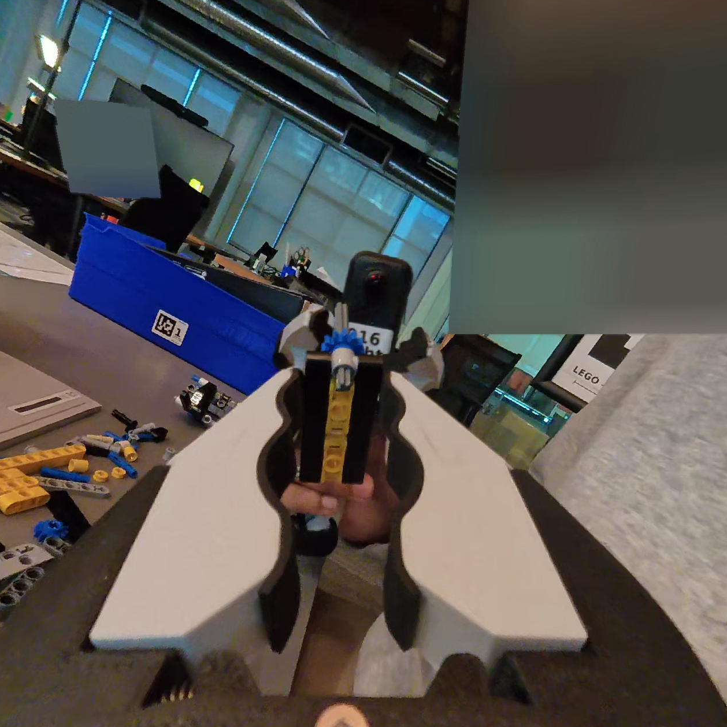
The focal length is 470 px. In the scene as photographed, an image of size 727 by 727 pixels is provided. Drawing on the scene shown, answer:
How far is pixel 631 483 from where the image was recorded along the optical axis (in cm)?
23.2

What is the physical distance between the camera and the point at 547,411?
5.028m

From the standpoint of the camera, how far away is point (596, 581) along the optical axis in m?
0.069

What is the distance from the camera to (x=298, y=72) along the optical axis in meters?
5.271

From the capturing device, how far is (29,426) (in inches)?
10.76

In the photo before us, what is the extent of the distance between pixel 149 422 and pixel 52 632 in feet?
1.114

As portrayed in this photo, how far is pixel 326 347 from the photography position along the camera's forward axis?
149mm

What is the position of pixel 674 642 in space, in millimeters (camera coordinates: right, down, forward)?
(42, 39, 60)

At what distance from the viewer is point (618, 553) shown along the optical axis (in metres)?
0.207

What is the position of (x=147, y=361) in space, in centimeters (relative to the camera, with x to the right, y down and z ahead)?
(-23.8, 0.3, 50.9)

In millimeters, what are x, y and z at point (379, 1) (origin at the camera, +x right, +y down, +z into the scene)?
(126, -2875, 4193)

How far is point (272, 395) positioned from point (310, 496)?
0.171 metres

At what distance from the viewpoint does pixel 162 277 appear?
566 mm

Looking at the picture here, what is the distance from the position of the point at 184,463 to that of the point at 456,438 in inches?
2.27

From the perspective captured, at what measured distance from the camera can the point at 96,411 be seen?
34.3cm
